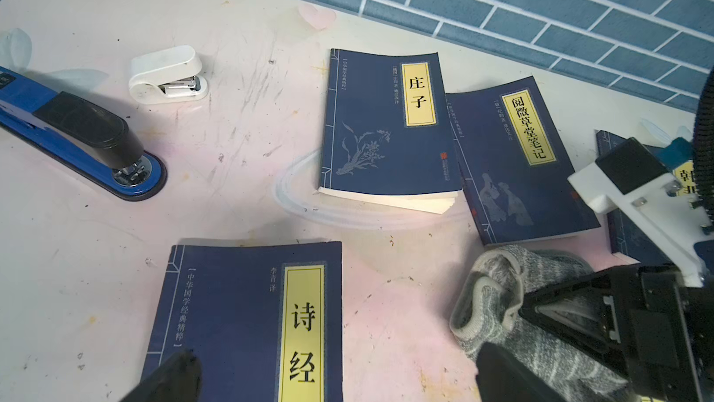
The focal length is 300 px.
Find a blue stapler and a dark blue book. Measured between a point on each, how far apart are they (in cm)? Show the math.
Blue stapler: at (79, 133), depth ≈ 19.6 cm
Dark blue book: at (249, 307), depth ≈ 20.8 cm
Difference in the image plane ≈ 15.7 cm
Depth difference = 20.8 − 19.6 = 1.2 cm
Total distance = √(difference in the image plane² + depth difference²) = √(15.7² + 1.2²) = 15.7 cm
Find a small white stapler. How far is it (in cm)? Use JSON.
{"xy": [167, 79], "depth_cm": 26.5}
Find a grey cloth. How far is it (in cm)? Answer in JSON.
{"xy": [510, 270], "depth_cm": 25.0}
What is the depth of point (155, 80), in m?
0.263
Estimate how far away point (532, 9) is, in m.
0.422
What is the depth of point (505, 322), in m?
0.232
